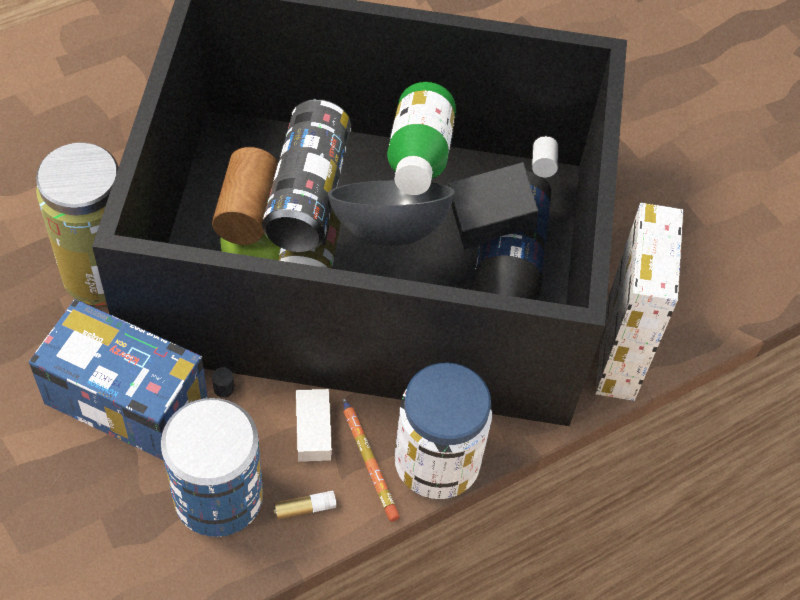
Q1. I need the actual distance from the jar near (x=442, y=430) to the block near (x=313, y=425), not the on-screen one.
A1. About 14.7 cm

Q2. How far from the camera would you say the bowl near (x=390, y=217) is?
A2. About 105.2 cm

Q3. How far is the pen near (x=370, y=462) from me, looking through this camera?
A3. About 111.9 cm

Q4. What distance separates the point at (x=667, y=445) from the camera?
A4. About 215.8 cm

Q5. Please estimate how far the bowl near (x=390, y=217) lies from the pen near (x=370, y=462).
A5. About 21.4 cm

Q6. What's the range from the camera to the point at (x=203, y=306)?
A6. About 107.9 cm

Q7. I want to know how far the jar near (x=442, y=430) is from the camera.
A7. About 102.1 cm

